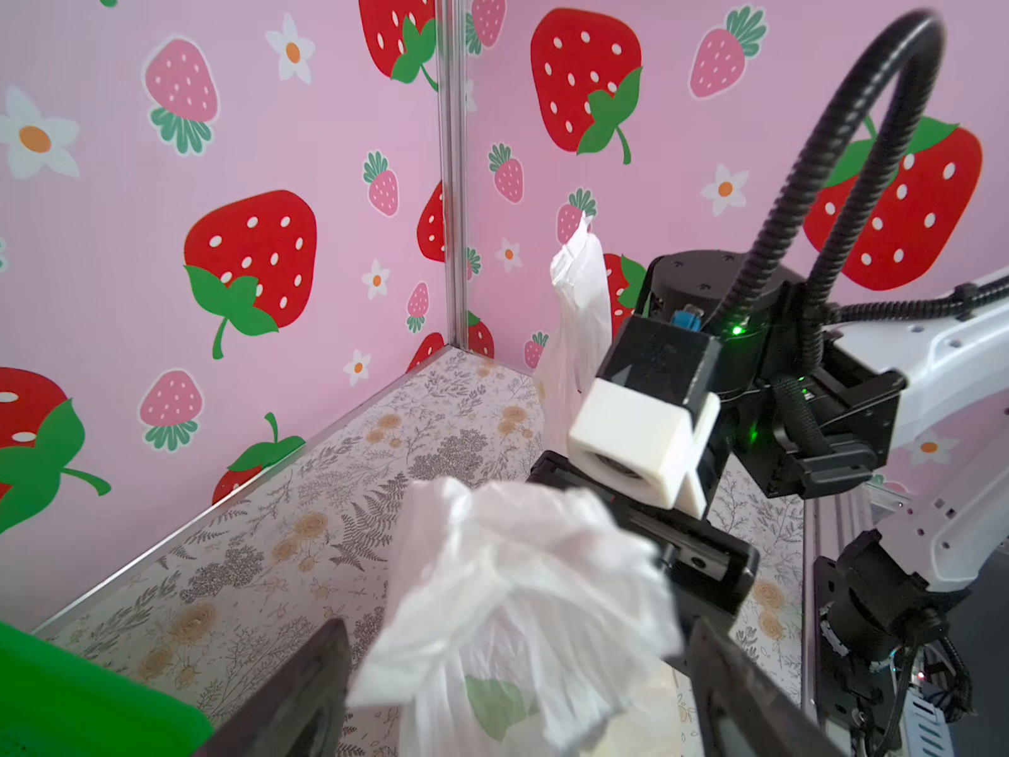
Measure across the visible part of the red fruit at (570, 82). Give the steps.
Actual span ≈ 16.8 cm
Opposite edges: (533, 78), (639, 91)
Apparent span = √((639 - 533)² + (91 - 78)²) = 107 px
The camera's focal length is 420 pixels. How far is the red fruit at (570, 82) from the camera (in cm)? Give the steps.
Depth = focal length · actual span / apparent span = 420 · 16.8 / 107 = 65.9 cm
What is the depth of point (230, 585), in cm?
49.4
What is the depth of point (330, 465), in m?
0.647
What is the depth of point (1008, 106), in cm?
44.8
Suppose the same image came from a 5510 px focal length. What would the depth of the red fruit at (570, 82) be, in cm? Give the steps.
Depth = focal length · actual span / apparent span = 5510 · 16.8 / 107 = 865.1 cm
